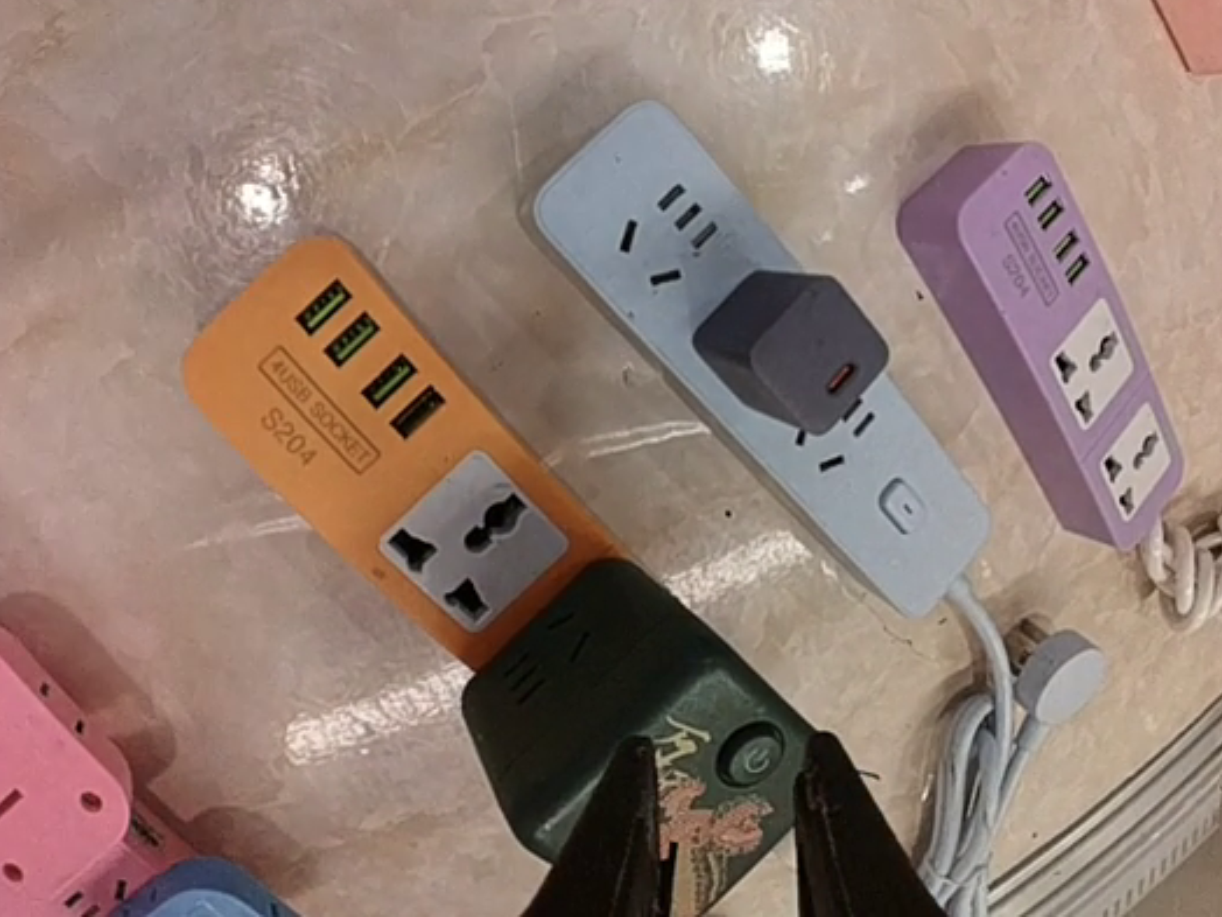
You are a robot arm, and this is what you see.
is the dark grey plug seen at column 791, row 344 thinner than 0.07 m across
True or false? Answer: True.
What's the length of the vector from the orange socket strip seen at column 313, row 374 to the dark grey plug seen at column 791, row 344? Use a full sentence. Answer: The distance separating the orange socket strip seen at column 313, row 374 and the dark grey plug seen at column 791, row 344 is roughly 0.104 m.
